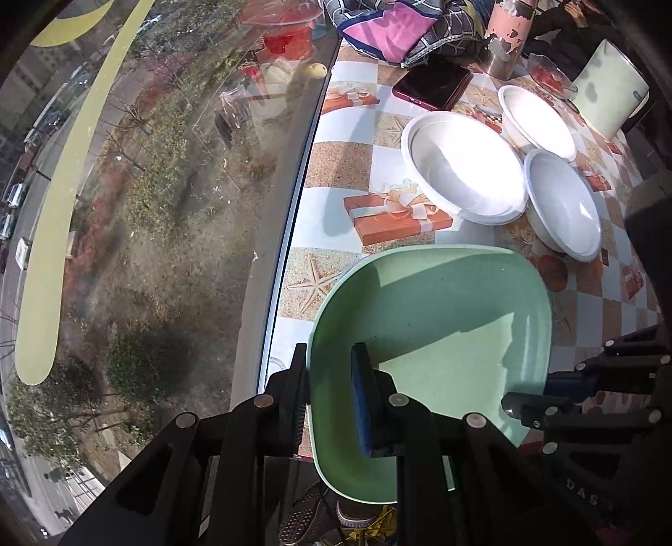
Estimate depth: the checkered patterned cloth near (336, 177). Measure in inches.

Approx. 9.0 in.

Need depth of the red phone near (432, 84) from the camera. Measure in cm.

Approx. 24.3 cm.

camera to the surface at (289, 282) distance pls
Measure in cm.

Approx. 21.4 cm.

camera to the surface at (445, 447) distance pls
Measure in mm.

Approx. 62 mm.

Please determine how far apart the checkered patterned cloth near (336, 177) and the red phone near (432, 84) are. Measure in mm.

Approx. 206 mm.

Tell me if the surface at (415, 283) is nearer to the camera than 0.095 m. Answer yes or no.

No.

